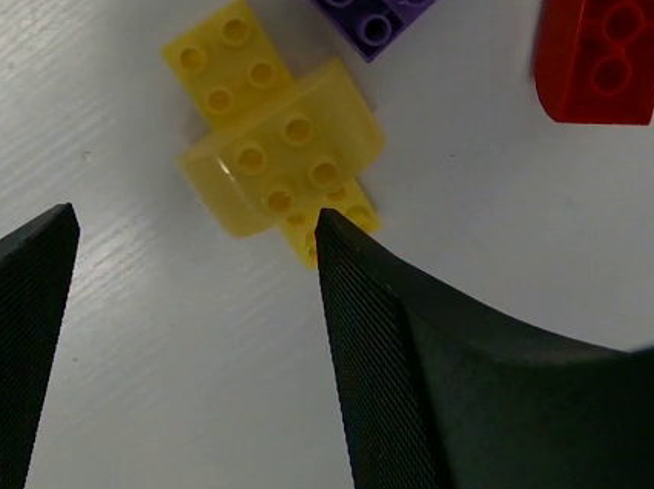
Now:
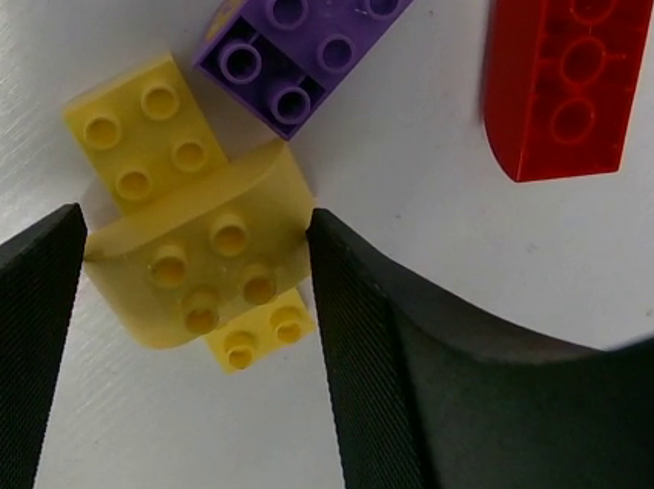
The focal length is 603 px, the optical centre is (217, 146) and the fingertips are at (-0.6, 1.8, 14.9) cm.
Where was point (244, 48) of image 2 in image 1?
out of view
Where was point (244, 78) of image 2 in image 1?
[341, 3]
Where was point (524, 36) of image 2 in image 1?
out of view
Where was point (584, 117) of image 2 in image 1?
[621, 73]
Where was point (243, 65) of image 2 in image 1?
out of view
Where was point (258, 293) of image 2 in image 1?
[326, 177]
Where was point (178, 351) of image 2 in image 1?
[259, 237]
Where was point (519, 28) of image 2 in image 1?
out of view
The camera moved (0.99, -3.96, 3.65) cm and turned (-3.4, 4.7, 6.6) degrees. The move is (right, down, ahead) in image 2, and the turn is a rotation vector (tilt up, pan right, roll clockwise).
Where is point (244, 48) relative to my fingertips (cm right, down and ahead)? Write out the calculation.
In image 1: out of view, so can't triangulate
Depth by eye ≈ 13.5 cm
Right of the camera = (x − centre x) × depth / focal length = (244 − 217) × 13.5 / 603 = 0.6 cm
Down from the camera = (y − centre y) × depth / focal length = (48 − 146) × 13.5 / 603 = -2.2 cm
From the fingertips = (right, down, depth) − fingertips = (0.6, -2.2, 13.5) − (-0.6, 1.8, 14.9) = (1.2, -4.0, -1.4) cm
If I closed now, would that point be between the fingertips? no
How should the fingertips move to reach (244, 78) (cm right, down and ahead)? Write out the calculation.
In image 1: (341, 3)
Lens distortion: small
Corrected for the turn = (341, 3) rotated by (3.4, -4.7, -6.6) degrees = (273, -44)
Parallax in y = -44 − 78 = -122 px
Pixels from centre = -44 − 146 = -190 px
Depth = (focal length × move down − pixels from centre × move ahead) / parallax = (603 × (-3.96) − (-190) × 3.65) / (-122) = (-2387.88 − (-693.5)) / (-122) = -1694.38 / (-122) = 13.9 cm
Right of the camera = (x − centre x) × depth / focal length = (244 − 217) × 13.9 / 603 = 0.6 cm
Down from the camera = (y − centre y) × depth / focal length = (78 − 146) × 13.9 / 603 = -1.6 cm
From the fingertips = (right, down, depth) − fingertips = (0.6, -1.6, 13.9) − (-0.6, 1.8, 14.9) = (1.2, -3.4, -1.0) cm
If I closed now, would that point be between the fingertips? no
